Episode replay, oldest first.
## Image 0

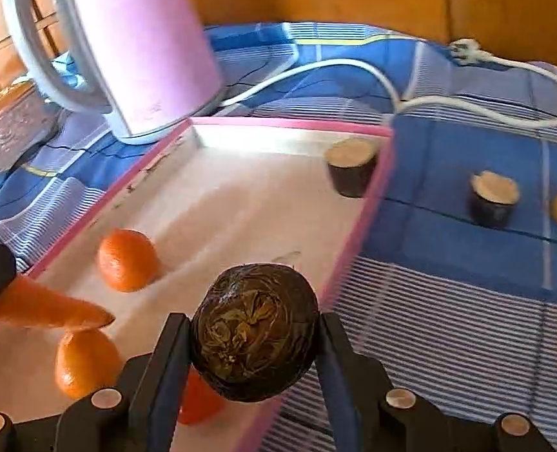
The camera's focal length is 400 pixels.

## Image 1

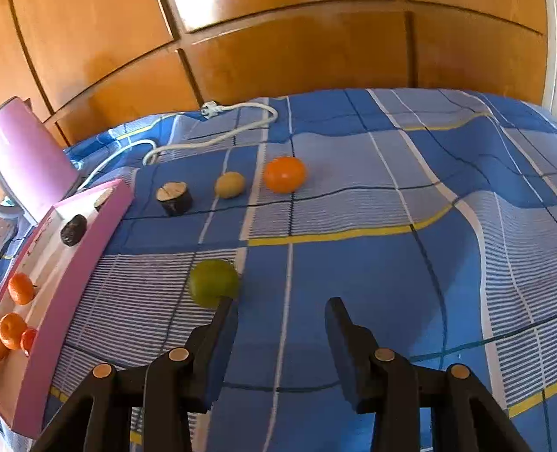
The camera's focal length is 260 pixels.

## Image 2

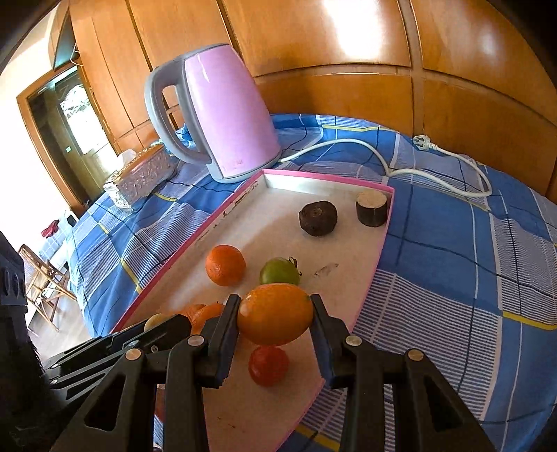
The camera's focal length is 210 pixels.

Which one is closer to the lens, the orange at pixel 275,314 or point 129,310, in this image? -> orange at pixel 275,314
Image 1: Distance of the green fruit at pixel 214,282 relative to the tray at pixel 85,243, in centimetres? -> 15.7
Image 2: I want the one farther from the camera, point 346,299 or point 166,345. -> point 346,299
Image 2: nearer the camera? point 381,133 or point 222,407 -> point 222,407
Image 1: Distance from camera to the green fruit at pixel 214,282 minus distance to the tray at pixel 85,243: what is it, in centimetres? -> -5.1
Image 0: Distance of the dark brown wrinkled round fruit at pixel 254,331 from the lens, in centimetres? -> 10.5
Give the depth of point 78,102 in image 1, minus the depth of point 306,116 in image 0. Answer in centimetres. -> 7.5
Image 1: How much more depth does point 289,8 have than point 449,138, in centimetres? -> 6.5
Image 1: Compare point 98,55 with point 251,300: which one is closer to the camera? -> point 251,300
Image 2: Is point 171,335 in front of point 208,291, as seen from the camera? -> Yes
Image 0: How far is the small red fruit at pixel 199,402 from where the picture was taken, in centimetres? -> 15.9
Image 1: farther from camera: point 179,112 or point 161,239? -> point 179,112
